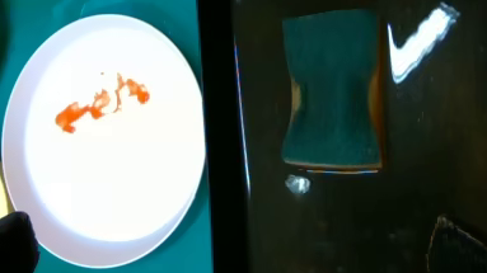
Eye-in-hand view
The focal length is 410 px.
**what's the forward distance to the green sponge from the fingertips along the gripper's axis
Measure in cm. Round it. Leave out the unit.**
15

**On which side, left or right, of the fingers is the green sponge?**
right

